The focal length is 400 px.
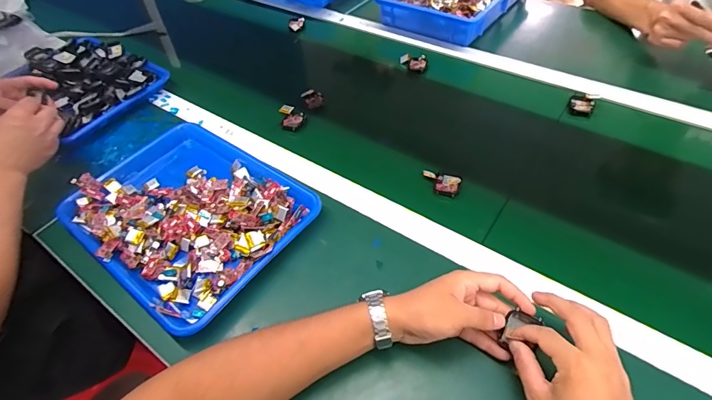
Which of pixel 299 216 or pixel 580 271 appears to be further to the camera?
pixel 580 271

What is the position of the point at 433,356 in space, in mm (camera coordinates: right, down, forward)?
(83, 168, 431)

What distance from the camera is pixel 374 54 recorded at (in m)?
1.053

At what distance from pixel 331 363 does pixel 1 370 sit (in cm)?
54.4

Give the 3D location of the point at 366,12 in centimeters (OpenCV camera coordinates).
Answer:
(2.7, -46.8, 100.1)

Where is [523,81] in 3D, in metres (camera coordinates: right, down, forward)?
(0.310, -0.220, 0.742)

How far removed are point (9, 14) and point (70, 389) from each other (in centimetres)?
70.6

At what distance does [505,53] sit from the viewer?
2.914 ft

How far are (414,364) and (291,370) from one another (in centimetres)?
13.2

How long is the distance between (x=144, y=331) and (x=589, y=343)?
28.90 inches

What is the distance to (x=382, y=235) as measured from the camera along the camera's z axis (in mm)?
533

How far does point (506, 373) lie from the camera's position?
411mm

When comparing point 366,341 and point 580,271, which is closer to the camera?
point 366,341

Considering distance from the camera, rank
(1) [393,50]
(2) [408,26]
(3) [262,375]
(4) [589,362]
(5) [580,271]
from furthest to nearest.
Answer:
1. (1) [393,50]
2. (2) [408,26]
3. (5) [580,271]
4. (3) [262,375]
5. (4) [589,362]

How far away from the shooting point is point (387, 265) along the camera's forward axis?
511 millimetres

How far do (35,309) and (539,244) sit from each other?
888mm

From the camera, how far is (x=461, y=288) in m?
0.410

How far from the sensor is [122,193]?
60.1 cm

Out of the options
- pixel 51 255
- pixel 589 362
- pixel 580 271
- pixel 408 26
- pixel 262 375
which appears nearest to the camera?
pixel 589 362

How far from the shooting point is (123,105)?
733 mm

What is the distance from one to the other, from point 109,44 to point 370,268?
758 mm

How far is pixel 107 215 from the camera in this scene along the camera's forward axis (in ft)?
1.840
